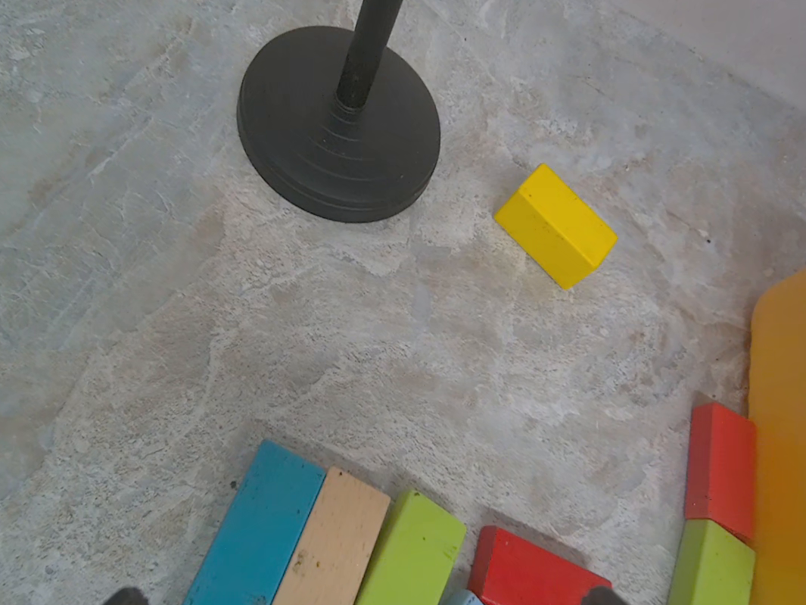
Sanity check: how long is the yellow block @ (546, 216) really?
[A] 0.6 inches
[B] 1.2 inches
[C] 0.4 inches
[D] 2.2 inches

[D] 2.2 inches

